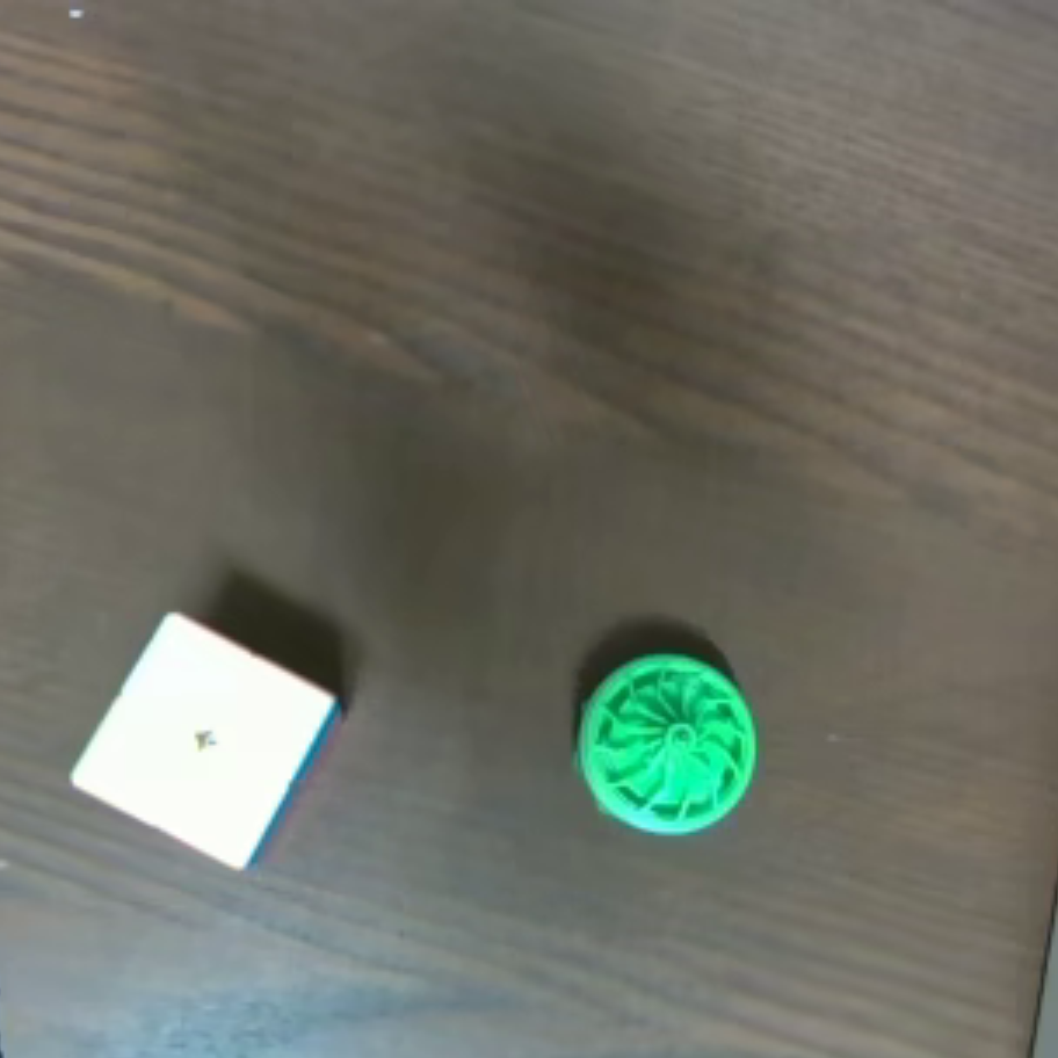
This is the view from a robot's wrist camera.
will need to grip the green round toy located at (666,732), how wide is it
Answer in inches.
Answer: Maybe 2.0 inches.
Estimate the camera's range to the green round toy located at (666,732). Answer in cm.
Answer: I'd say 32.7 centimetres.
